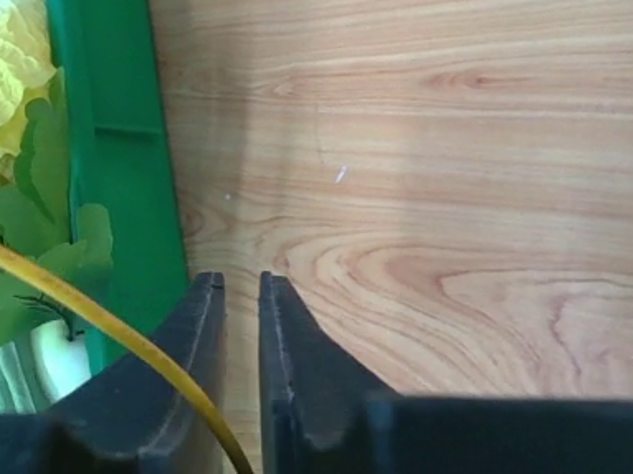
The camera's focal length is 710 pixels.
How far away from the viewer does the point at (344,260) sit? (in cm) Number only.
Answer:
27.5
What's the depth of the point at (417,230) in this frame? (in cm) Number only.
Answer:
25.4
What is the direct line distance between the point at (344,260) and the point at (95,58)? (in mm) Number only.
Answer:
145
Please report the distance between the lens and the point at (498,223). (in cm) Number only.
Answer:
23.4
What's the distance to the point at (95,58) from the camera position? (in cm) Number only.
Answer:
30.8
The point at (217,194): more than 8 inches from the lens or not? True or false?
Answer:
true
